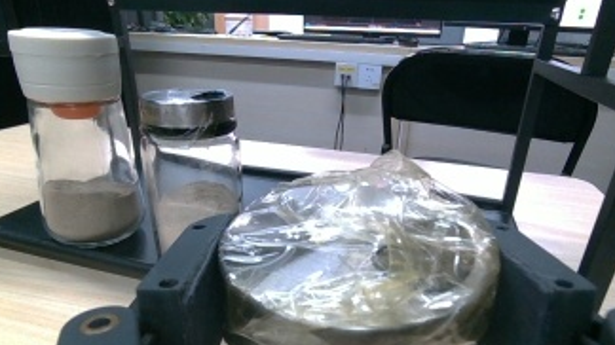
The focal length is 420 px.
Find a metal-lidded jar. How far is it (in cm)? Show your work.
Location: (192, 163)
Edges: (145, 172), (240, 163)
Size in the image = √((240 − 145)² + (172 − 163)²) = 95 px
Real size ≈ 6.1 cm
Depth = focal length × real size ÷ size in the image = 420 × 6.1 ÷ 95 = 27.0 cm
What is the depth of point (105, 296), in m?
0.280
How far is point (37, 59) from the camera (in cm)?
24.6
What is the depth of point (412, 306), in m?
0.070
